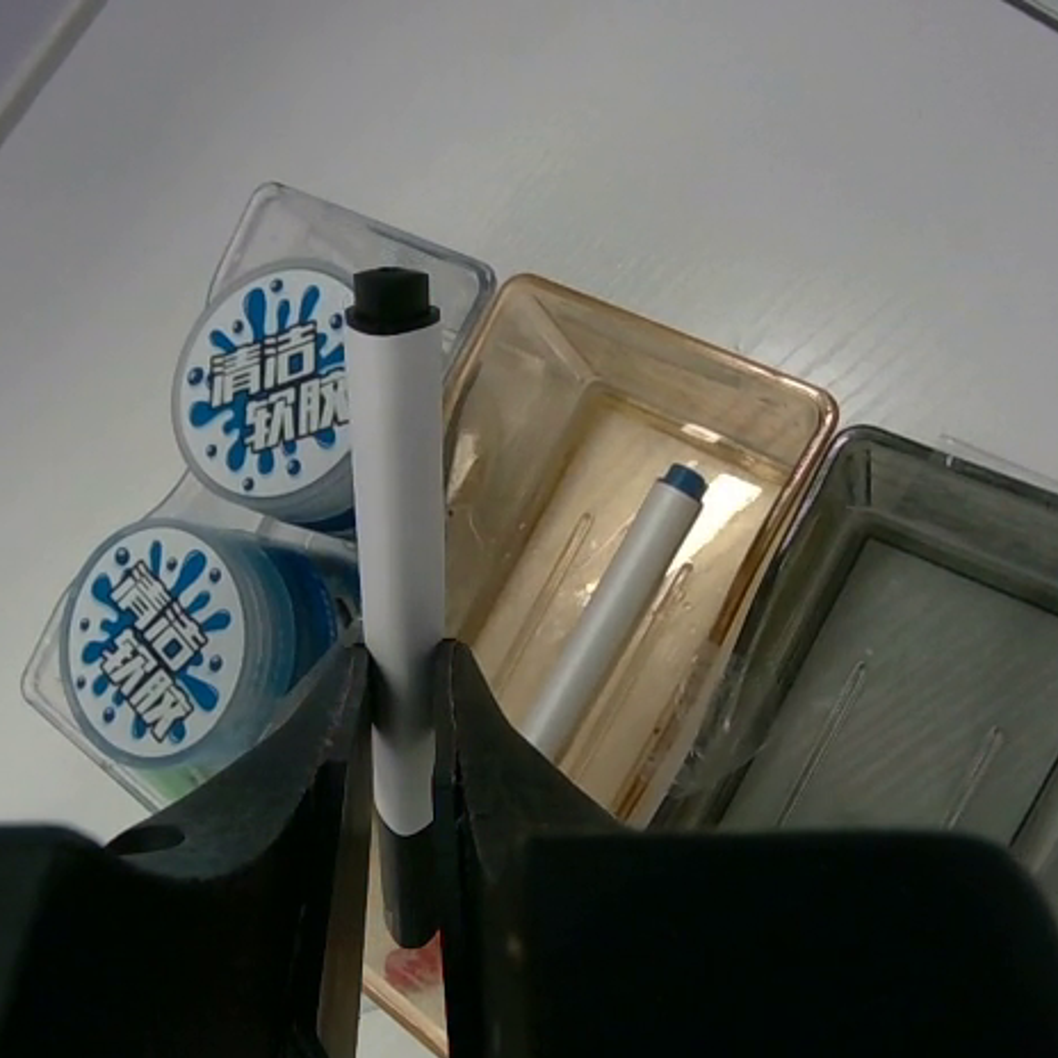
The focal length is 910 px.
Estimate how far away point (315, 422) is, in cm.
21.4
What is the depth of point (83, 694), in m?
0.235
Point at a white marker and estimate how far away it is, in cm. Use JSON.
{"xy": [393, 343], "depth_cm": 11.6}
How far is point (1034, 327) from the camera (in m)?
0.219
